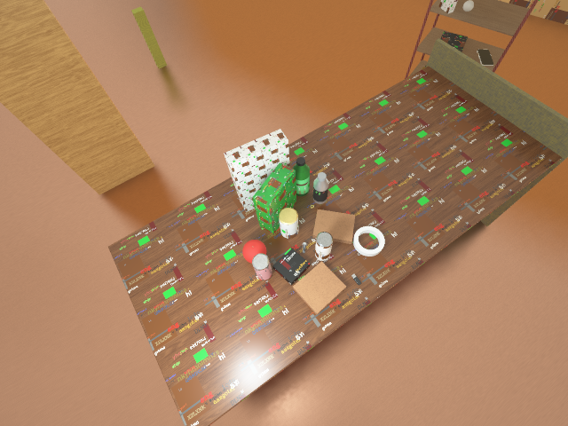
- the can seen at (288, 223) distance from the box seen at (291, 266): 15.0 centimetres
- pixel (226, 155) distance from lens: 97.4 centimetres
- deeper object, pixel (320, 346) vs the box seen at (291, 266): Pixel (320, 346)
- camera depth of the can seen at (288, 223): 104.8 centimetres
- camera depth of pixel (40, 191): 207.5 centimetres
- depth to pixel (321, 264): 107.3 centimetres
